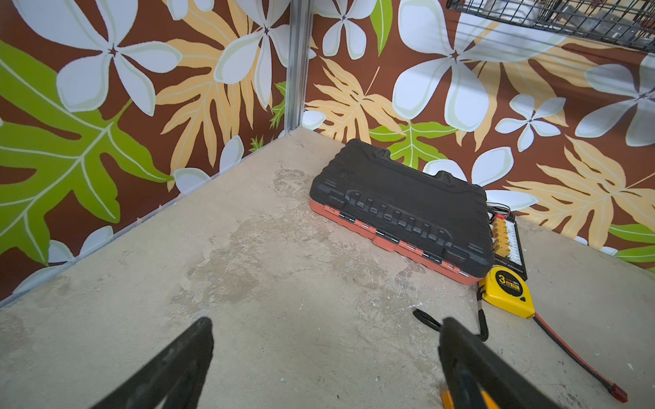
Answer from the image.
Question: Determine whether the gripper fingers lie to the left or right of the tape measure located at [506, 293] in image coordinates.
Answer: left

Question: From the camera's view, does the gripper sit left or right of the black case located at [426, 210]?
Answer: left

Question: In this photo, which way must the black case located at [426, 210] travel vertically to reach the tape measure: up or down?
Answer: down

